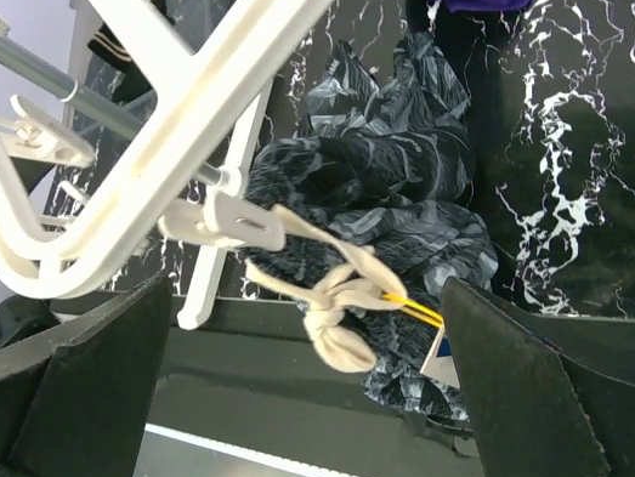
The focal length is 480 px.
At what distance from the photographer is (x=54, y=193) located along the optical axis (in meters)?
0.870

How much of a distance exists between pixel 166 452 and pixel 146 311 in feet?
1.704

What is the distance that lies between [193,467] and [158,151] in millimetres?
507

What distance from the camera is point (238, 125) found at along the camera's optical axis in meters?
0.642

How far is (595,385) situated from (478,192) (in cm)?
42.3

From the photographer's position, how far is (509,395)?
0.102 meters

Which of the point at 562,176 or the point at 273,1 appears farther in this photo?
the point at 562,176

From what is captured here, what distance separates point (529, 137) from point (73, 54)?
34.54 inches

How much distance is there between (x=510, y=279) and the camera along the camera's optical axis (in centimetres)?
43.4

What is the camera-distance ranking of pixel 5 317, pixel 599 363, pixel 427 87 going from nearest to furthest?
1. pixel 599 363
2. pixel 427 87
3. pixel 5 317

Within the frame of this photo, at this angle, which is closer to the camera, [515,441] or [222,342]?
[515,441]

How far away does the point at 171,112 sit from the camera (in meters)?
0.131

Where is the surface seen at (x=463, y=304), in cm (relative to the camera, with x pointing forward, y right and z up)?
(13.1, 4.0, -1.8)

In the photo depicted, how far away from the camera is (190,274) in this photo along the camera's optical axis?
63.3cm

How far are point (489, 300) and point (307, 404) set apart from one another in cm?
41.1

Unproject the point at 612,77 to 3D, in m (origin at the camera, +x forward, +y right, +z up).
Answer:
(0.439, 0.276, 0.151)

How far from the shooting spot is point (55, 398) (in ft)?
0.269

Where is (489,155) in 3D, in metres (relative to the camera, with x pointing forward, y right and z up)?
(0.476, 0.173, 0.083)

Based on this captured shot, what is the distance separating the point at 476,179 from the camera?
477 millimetres

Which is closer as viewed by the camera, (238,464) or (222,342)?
(238,464)

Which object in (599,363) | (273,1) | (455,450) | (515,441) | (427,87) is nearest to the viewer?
(599,363)

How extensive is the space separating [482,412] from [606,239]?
35.5cm

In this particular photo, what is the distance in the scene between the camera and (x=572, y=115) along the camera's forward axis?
447mm
